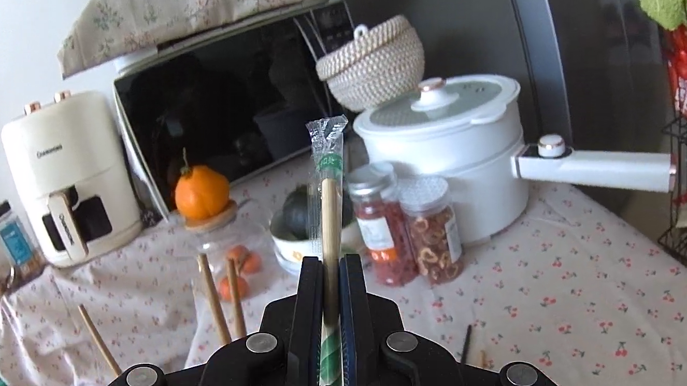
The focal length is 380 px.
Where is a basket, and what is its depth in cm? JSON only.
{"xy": [382, 65], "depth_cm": 53.8}
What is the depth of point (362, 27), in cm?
62.6
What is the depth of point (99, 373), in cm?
53.5
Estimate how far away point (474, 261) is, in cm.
45.1
